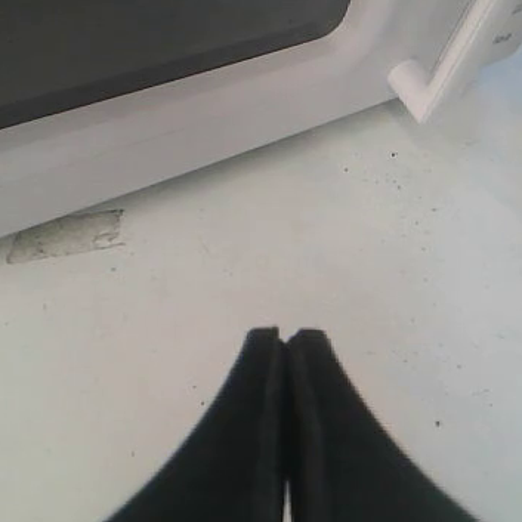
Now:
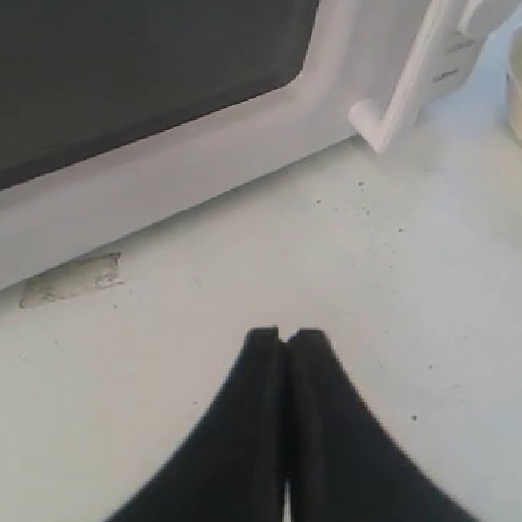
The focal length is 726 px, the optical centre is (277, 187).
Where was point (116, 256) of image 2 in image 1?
[118, 213]
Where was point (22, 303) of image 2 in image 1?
[10, 259]
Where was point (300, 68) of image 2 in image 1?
[342, 19]
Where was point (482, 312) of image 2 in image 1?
[519, 308]
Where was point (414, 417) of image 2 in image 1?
[438, 423]
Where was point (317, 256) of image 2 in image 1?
[340, 231]
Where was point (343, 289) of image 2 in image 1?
[367, 270]
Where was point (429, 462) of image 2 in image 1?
[451, 472]
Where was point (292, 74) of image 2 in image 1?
[332, 25]
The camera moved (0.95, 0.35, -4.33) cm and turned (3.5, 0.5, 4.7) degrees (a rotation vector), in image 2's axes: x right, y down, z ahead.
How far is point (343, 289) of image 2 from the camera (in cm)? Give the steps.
Same point in image 1: (367, 270)
Lens distortion: small
Corrected for the turn = (367, 270) rotated by (-3.5, -0.5, -4.7) degrees = (370, 308)
Disparity in x = 370 - 343 = 27 px
Pixels from centre = 370 - 277 = 93 px
Depth = (focal length * move right - pixels from centre * move ahead) / disparity = (726 * 0.95 - 93 * (-4.33)) / 27 = (689.7 - (-402.69)) / 27 = 1092.39 / 27 = 40.5 cm
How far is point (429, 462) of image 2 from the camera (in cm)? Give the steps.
Same point in image 1: (451, 472)
Lens distortion: small
Corrected for the turn = (451, 472) rotated by (-3.5, -0.5, -4.7) degrees = (474, 508)
Disparity in y = 508 - 462 = 46 px
Pixels from centre = 508 - 187 = 321 px
Depth = (focal length * move down - pixels from centre * move ahead) / disparity = (726 * 0.35 - 321 * (-4.33)) / 46 = (254.1 - (-1389.93)) / 46 = 1644.03 / 46 = 35.7 cm
